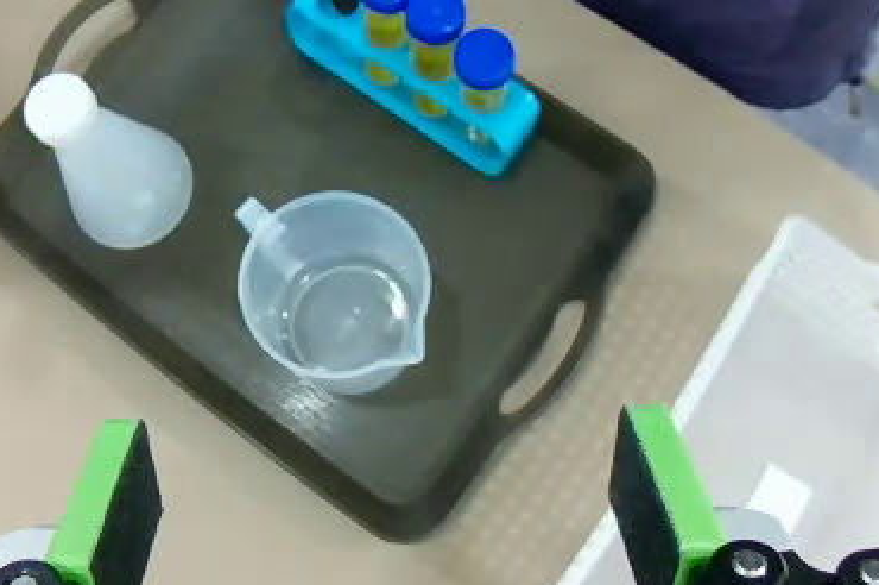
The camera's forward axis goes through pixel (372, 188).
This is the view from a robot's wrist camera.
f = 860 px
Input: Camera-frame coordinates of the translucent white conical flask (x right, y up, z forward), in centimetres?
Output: (-14.2, 0.8, 48.3)
